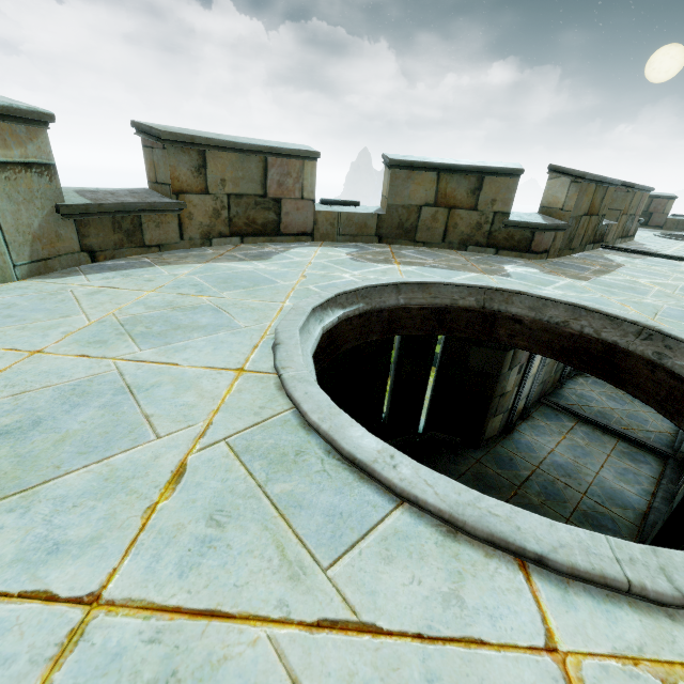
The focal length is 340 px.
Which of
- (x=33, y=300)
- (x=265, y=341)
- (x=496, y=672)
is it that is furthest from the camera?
(x=33, y=300)

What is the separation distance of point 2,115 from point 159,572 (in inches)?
153

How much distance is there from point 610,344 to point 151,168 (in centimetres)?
587

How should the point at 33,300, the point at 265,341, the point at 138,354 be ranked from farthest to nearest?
the point at 33,300, the point at 265,341, the point at 138,354

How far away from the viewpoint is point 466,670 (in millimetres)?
844

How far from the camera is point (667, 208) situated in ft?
50.5

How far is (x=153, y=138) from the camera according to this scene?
4.31m

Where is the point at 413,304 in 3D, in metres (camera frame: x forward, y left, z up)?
(3.97, -0.83, 0.44)

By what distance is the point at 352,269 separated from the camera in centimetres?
448

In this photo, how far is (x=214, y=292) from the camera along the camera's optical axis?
327 cm

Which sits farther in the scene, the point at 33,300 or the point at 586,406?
the point at 586,406

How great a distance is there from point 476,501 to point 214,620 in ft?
2.94

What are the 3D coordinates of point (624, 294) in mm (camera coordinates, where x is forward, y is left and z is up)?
(4363, -3607, 607)

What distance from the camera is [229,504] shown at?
1.21 meters

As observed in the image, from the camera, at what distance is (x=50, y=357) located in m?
2.01

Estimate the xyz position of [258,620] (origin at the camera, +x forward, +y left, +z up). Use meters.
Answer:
(0.91, 0.22, -0.74)

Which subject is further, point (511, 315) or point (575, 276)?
point (575, 276)

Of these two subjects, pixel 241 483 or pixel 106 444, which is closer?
pixel 241 483

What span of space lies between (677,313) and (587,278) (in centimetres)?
146

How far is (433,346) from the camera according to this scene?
7.30 m

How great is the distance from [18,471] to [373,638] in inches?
54.0

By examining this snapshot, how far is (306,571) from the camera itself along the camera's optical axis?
1.03m

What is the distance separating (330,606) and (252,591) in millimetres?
224
